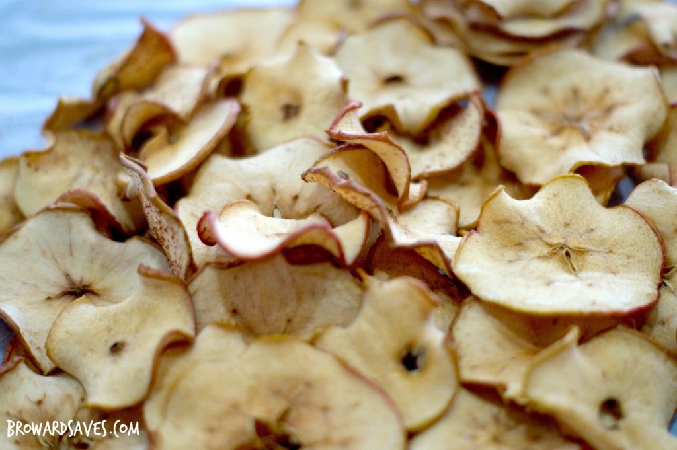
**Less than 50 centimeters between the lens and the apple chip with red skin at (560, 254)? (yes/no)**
yes

